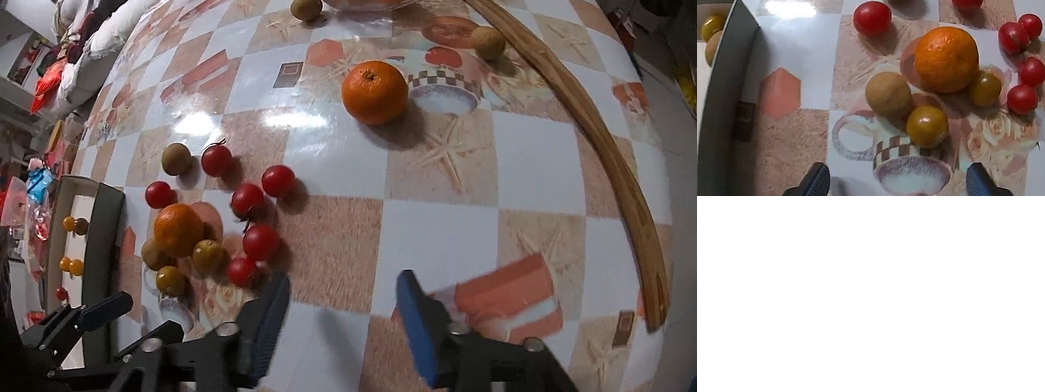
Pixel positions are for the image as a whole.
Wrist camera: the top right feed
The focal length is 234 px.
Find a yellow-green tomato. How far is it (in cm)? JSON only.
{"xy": [986, 88], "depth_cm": 12.8}
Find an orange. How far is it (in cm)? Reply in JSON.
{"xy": [946, 59], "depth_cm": 11.3}
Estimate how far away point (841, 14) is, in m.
0.144
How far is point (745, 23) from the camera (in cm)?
11.9
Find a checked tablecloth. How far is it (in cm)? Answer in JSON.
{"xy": [803, 57], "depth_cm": 13.7}
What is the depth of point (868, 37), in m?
0.143
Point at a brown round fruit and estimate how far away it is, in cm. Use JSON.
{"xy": [889, 93], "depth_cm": 11.8}
